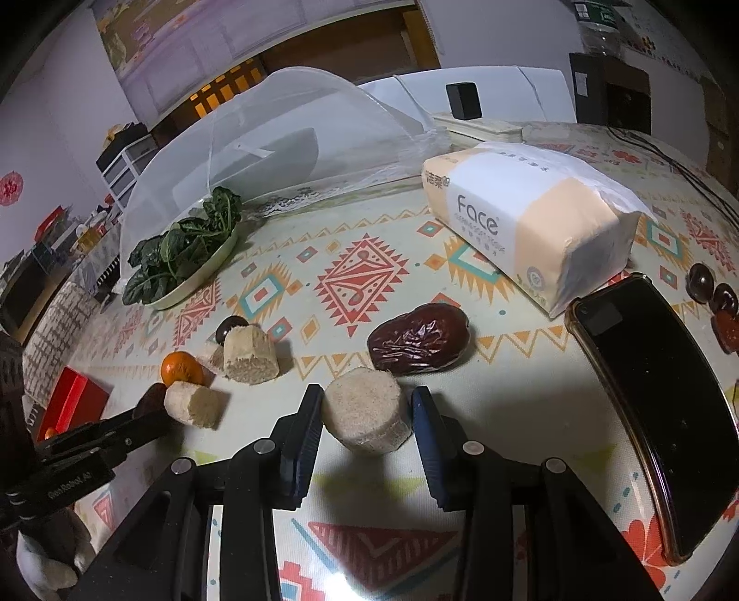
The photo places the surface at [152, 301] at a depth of 286 mm.
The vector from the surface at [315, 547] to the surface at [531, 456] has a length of 104 mm.
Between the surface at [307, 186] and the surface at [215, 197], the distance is 117 mm.
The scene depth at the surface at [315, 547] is 97 mm.
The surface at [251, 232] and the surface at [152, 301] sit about 162 mm from each other.
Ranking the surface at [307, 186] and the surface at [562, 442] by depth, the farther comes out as the surface at [307, 186].
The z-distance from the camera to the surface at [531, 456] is 96 mm.
